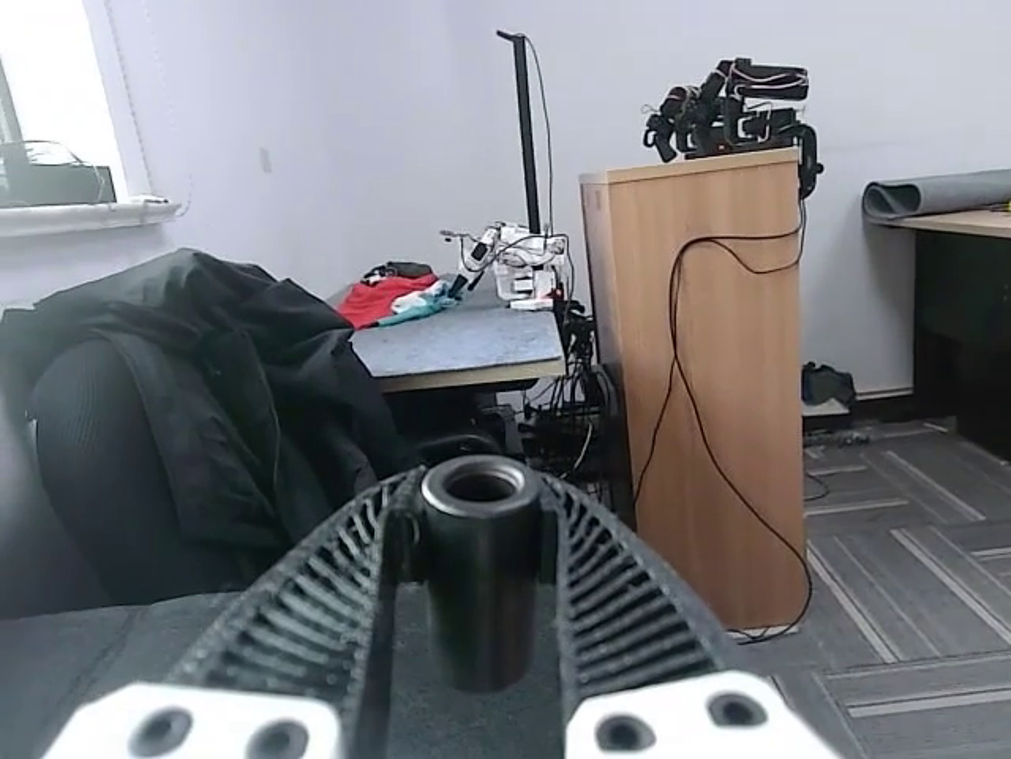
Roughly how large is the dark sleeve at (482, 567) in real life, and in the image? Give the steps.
Physical span ~ 4.3 cm
Edge pixels: (482, 456), (482, 693)
Apparent span = 693 - 456 = 237 px
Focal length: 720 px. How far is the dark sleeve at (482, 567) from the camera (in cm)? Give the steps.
Depth = focal length * physical span / apparent span = 720 * 4.3 / 237 = 13.1 cm
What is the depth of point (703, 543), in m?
1.29
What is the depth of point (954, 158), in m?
1.80
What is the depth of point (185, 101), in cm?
131.1
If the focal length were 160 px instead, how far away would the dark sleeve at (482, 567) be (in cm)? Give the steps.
Depth = focal length * physical span / apparent span = 160 * 4.3 / 237 = 2.9 cm
